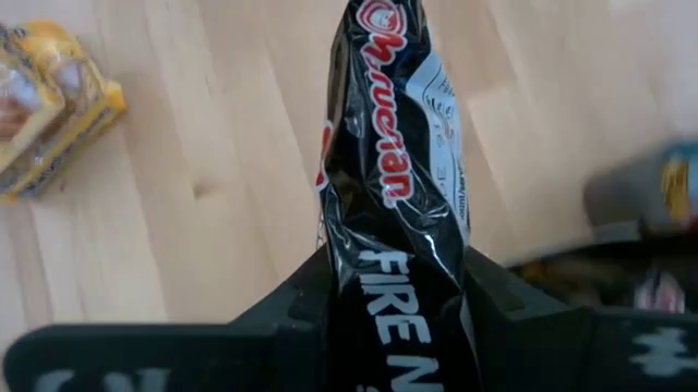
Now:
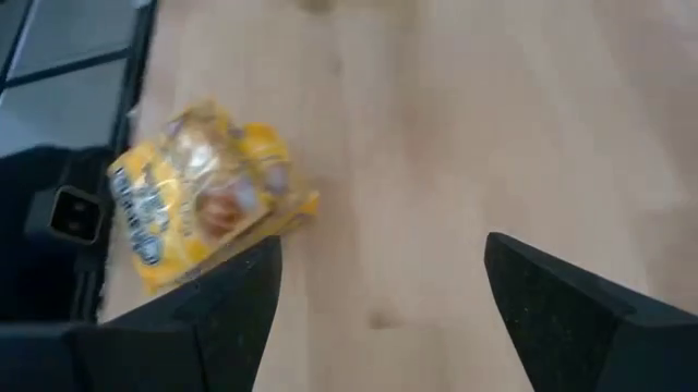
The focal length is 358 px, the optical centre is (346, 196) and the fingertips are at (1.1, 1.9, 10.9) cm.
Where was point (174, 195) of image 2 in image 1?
out of view
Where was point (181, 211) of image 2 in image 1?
out of view
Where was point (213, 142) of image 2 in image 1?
out of view
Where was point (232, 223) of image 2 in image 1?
[22, 124]
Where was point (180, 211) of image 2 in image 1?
out of view
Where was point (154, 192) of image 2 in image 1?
out of view
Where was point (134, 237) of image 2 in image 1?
out of view
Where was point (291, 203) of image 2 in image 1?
[91, 97]
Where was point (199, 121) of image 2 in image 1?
out of view
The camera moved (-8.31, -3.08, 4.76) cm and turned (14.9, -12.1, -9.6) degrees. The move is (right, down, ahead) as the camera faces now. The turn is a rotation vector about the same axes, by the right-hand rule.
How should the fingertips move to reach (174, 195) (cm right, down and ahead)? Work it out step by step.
In image 1: out of view, so can't triangulate
Depth by eye: about 26.2 cm
Right of the camera = (x - centre x) * depth / focal length = (174 - 346) * 26.2 / 358 = -12.6 cm
Down from the camera = (y - centre y) * depth / focal length = (195 - 196) * 26.2 / 358 = -0.1 cm
From the fingertips = (right, down, depth) - fingertips = (-12.6, -0.1, 26.2) - (1.1, 1.9, 10.9) = (-13.7, -2.0, 15.3) cm
Would closing now pinch that exact spot? no
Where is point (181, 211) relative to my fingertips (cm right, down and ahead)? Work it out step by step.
In image 1: out of view, so can't triangulate
Depth by eye: about 25.7 cm
Right of the camera = (x - centre x) * depth / focal length = (181 - 346) * 25.7 / 358 = -11.8 cm
Down from the camera = (y - centre y) * depth / focal length = (211 - 196) * 25.7 / 358 = 1.1 cm
From the fingertips = (right, down, depth) - fingertips = (-11.8, 1.1, 25.7) - (1.1, 1.9, 10.9) = (-12.9, -0.8, 14.8) cm
Would closing now pinch that exact spot? no
